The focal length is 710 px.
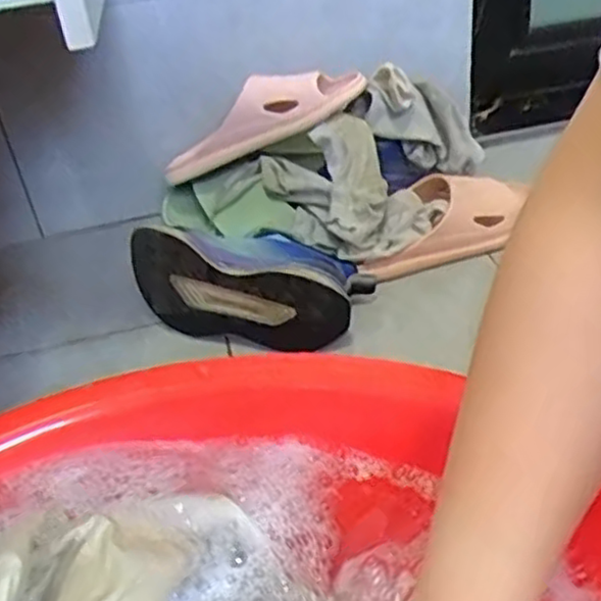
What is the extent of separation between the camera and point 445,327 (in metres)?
0.77

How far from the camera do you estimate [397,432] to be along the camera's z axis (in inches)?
15.43

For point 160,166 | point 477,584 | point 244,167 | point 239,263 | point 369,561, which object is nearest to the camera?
point 477,584

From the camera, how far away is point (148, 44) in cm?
84.4

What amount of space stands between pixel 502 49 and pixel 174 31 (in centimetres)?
48.0

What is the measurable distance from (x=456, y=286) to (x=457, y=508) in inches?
19.83

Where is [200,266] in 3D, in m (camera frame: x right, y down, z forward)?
(-0.095, -0.032, 0.682)

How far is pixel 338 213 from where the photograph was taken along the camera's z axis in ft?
2.56

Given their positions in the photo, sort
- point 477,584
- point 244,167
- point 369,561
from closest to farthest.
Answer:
point 477,584
point 369,561
point 244,167

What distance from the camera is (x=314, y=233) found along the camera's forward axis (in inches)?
30.82

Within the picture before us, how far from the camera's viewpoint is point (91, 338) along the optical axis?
0.78 meters

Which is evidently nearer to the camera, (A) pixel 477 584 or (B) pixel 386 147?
(A) pixel 477 584

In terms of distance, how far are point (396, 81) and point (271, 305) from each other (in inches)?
12.10

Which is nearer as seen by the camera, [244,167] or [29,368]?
[29,368]

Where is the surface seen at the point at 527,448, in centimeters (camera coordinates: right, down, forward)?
(9.2, 6.0, 28.5)

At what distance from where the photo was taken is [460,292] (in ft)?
2.54

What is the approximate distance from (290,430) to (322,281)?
0.26m

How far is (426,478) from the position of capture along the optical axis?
1.259ft

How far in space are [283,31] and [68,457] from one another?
68.0 centimetres

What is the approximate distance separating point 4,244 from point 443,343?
601 millimetres

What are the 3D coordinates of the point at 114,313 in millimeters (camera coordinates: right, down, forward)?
(-209, 16, 804)

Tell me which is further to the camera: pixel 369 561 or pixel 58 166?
pixel 58 166

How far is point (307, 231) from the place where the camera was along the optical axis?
0.78m
